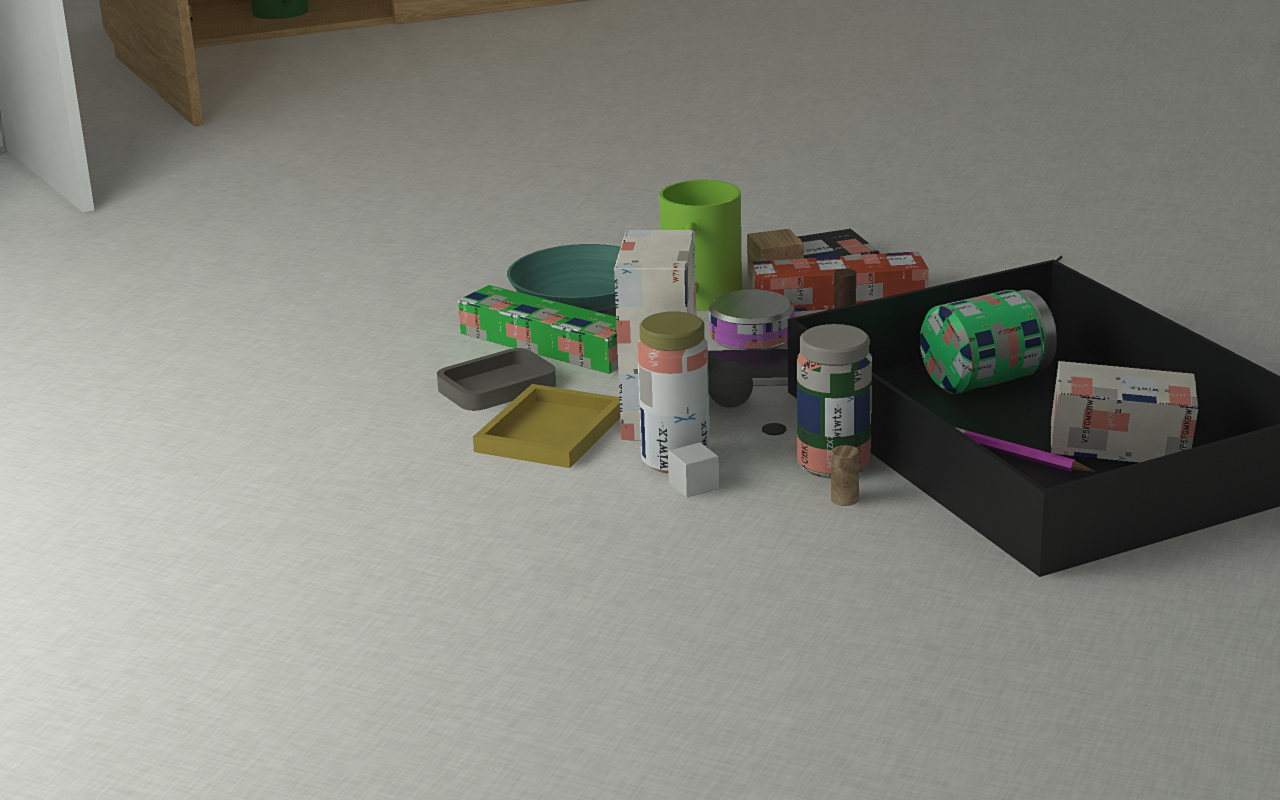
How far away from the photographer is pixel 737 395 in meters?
1.897

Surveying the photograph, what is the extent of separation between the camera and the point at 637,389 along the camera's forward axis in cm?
184.0

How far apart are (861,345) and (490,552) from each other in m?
0.356

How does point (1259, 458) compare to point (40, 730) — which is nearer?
point (40, 730)

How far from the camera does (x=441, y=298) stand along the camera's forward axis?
7.189 feet

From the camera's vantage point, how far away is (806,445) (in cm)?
177.5

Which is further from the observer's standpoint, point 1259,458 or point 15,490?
point 15,490

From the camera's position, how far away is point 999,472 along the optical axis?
1637 mm

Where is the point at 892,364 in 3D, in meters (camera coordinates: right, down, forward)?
(0.243, -0.034, 1.982)

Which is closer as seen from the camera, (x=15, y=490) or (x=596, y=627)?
(x=596, y=627)

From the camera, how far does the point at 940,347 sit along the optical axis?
190.9 centimetres

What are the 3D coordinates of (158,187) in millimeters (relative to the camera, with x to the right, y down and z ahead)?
(-597, -264, 2558)

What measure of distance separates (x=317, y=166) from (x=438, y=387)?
734mm

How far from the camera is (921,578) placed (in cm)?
162.1

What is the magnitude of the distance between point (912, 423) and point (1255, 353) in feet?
1.453

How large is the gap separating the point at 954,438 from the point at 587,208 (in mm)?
851

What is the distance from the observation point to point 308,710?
1.480 meters
